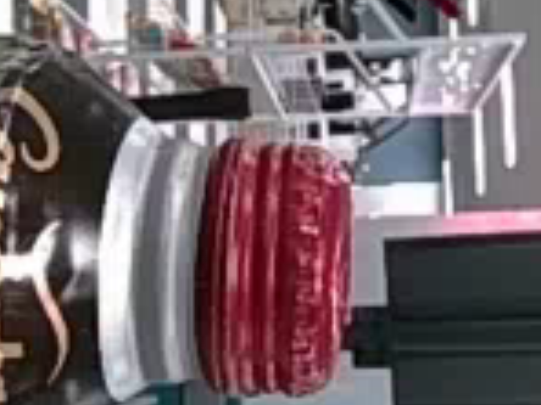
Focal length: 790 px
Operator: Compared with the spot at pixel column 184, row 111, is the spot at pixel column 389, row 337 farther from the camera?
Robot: No.
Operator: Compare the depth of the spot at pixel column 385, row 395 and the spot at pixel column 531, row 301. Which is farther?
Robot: The spot at pixel column 385, row 395.
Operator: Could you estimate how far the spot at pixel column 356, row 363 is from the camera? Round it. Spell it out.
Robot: Five feet.
